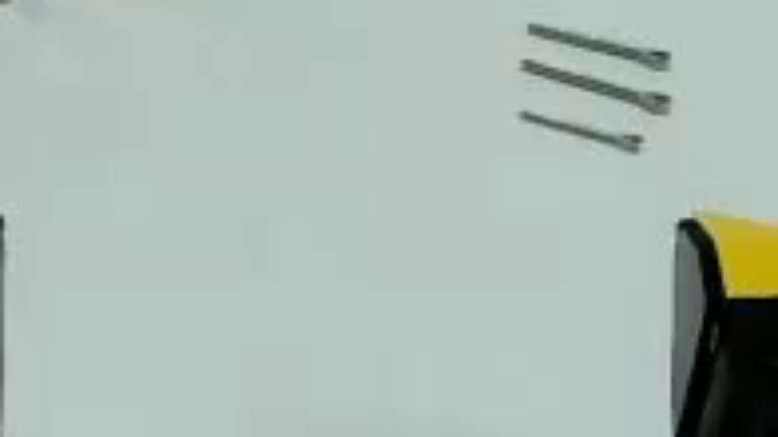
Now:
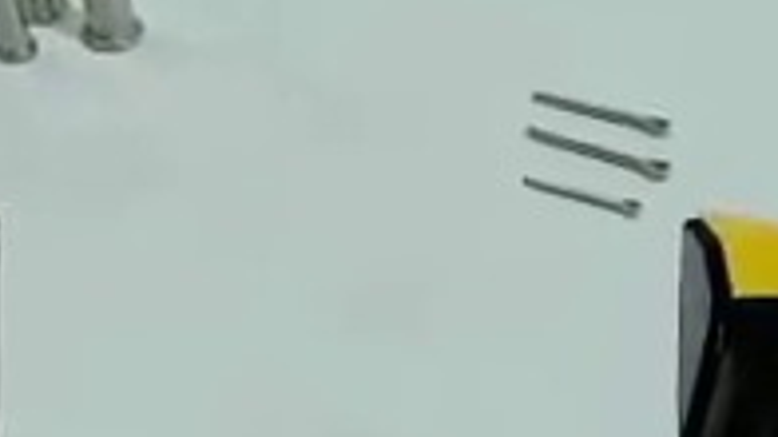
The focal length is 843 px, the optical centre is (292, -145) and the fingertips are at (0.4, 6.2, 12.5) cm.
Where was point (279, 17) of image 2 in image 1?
out of view
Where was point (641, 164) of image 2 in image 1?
[641, 98]
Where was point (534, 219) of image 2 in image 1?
[530, 156]
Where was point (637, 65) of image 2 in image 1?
out of view
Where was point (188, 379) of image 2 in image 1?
[184, 335]
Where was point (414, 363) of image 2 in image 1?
[411, 311]
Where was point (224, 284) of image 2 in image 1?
[216, 230]
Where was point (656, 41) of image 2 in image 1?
out of view
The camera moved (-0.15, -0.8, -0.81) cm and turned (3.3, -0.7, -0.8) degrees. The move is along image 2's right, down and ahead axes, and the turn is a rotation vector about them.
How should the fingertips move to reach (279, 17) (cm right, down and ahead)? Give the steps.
Same point in image 1: out of view, so can't triangulate
Depth by eye ≈ 35.5 cm
Right of the camera = (x - centre x) * depth / focal length = (279 - 292) * 35.5 / 843 = -0.5 cm
Down from the camera = (y - centre y) * depth / focal length = (17 - (-145)) * 35.5 / 843 = 6.8 cm
From the fingertips = (right, down, depth) - fingertips = (-0.5, 6.8, 35.5) - (0.4, 6.2, 12.5) = (-0.9, 0.6, 23.0) cm
Would closing now pinch that exact spot? no
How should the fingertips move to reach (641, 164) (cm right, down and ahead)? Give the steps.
Same point in image 1: (641, 98)
Lens distortion: too large to triangulate
Depth by eye ≈ 25.2 cm
Right of the camera ≈ 11.7 cm
Down from the camera ≈ 10.3 cm
From the fingertips = (right, down, depth) - fingertips = (11.7, 10.3, 25.2) - (0.4, 6.2, 12.5) = (11.3, 4.1, 12.7) cm
Would closing now pinch that exact spot? no
